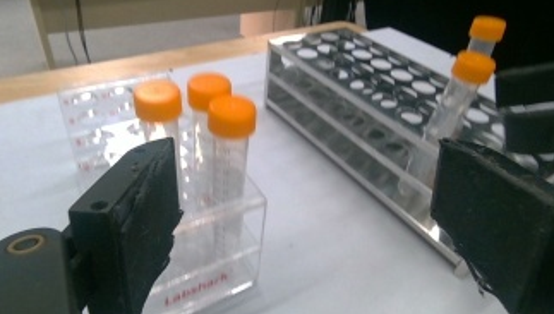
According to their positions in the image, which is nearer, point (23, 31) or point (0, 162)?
point (0, 162)

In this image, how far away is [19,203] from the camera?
0.846 ft

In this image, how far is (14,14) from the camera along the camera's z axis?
2.421 meters

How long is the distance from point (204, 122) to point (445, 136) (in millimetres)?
156

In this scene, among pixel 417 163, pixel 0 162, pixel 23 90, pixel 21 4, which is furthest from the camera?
pixel 21 4

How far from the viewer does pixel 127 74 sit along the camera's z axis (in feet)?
1.502

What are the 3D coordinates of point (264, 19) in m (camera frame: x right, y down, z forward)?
(-0.062, -0.704, 1.898)

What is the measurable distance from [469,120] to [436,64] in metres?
0.294

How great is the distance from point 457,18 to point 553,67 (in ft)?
3.666

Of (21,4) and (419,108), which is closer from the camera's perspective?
(419,108)

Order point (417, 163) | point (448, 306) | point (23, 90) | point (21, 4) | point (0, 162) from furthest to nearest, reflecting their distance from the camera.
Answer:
1. point (21, 4)
2. point (23, 90)
3. point (0, 162)
4. point (417, 163)
5. point (448, 306)

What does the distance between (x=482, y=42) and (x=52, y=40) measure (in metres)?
1.759

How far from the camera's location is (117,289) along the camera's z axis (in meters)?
0.069

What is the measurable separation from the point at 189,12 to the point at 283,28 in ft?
1.598

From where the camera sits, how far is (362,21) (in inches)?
62.77

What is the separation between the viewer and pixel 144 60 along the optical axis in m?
0.493

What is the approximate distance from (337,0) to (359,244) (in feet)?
4.649

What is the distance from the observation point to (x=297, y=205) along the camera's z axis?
286 mm

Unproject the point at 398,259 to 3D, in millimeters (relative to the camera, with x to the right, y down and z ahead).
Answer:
(83, 70, 255)

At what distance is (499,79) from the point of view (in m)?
0.231

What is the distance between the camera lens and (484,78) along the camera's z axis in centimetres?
20.8

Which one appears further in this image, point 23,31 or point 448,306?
point 23,31

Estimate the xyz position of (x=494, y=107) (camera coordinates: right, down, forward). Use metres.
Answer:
(0.165, -0.038, 0.285)
